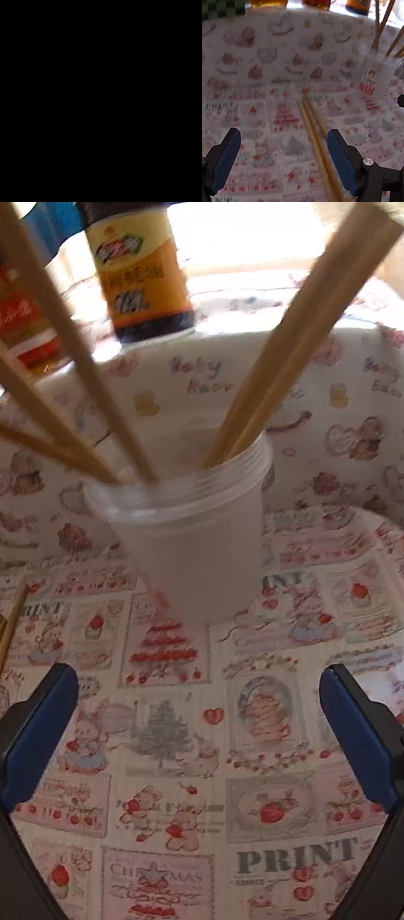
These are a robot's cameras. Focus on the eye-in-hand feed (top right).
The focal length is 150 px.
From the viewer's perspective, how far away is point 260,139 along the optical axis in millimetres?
202

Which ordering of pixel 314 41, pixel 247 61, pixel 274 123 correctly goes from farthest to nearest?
pixel 314 41
pixel 247 61
pixel 274 123

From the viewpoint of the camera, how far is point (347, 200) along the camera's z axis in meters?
0.15

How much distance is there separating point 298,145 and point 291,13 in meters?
0.21

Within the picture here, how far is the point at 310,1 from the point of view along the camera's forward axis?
0.831ft

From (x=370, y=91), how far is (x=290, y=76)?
0.17m

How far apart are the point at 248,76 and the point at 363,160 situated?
25.4 centimetres

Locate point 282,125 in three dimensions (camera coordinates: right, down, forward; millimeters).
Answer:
(-30, 37, 227)

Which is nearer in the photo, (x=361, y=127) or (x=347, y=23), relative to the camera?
(x=361, y=127)

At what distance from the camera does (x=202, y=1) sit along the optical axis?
140 millimetres

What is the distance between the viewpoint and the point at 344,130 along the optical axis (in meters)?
0.23

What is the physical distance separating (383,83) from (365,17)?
14.9cm

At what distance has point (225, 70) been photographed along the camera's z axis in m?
0.25

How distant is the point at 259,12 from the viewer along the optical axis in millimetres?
205

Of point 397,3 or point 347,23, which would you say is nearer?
point 347,23

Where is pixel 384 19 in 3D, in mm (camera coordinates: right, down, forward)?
(131, -121, 188)

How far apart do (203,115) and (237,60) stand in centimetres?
11.5

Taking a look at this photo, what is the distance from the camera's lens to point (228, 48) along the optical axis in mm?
224

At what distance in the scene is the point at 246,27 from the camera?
21.3 cm

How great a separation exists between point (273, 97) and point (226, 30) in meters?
0.14

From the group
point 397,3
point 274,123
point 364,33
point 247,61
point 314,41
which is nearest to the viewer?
point 274,123

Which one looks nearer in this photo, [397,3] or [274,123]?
[274,123]

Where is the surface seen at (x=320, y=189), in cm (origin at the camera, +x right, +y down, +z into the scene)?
(2.3, 10.5, 15.8)
